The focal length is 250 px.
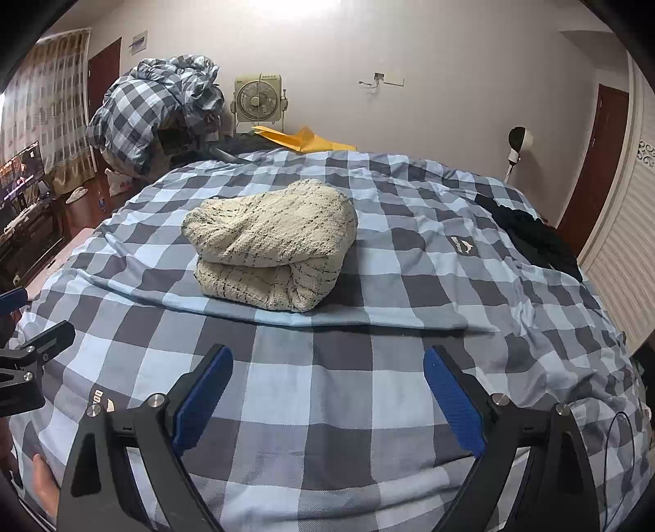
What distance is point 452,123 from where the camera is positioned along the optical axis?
1.570 meters

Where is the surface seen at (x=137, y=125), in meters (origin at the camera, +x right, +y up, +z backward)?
(-1.002, 0.813, -0.844)

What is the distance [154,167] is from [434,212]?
1453mm

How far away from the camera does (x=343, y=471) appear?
0.193 metres

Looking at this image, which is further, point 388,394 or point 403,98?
point 403,98

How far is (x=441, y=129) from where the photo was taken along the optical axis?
162.3cm

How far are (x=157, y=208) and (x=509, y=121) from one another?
2478mm

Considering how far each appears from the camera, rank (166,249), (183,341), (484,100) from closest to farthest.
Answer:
(183,341) → (166,249) → (484,100)

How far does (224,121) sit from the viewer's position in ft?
5.164

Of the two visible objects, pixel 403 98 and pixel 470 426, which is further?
pixel 403 98

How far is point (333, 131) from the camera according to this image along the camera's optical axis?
1.727 meters

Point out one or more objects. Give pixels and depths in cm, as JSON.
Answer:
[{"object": "dark garment", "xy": [532, 233], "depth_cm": 53.6}, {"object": "blue-and-grey checked bed cover", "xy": [348, 388], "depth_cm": 26.2}]

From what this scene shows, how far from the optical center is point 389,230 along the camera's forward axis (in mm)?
517

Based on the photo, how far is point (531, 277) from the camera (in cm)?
45.0

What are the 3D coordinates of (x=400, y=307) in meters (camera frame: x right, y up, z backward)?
(0.106, -0.041, -0.360)

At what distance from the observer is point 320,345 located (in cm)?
30.3

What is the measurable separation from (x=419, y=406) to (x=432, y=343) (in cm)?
9.6

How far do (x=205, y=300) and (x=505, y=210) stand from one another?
0.824 metres
